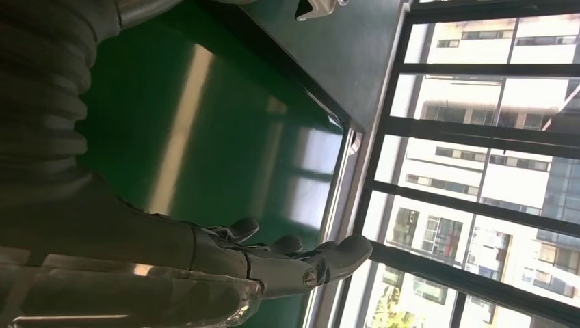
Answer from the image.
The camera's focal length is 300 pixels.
Measured from the camera, the farther of the point at column 324, row 214 and the point at column 478, row 132 is the point at column 478, row 132.
As the crow flies, the point at column 324, row 214 to the point at column 478, row 132 is 1.9 m.
